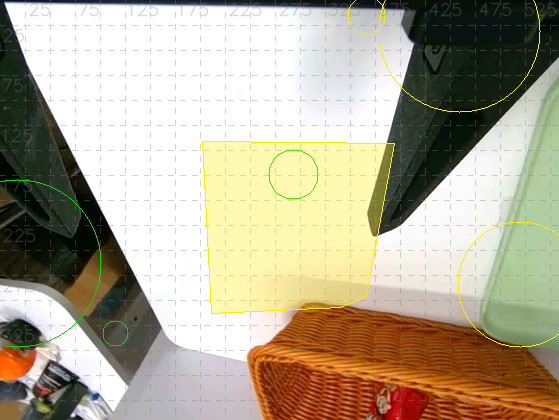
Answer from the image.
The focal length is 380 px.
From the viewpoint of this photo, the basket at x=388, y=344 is 36.2cm away.
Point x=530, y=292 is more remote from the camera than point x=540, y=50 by 27.3cm.
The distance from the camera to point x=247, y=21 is 25.5cm.
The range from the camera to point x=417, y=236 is 33.3cm.
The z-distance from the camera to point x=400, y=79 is 25.5cm.
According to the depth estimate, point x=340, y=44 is 25.0cm from the camera.
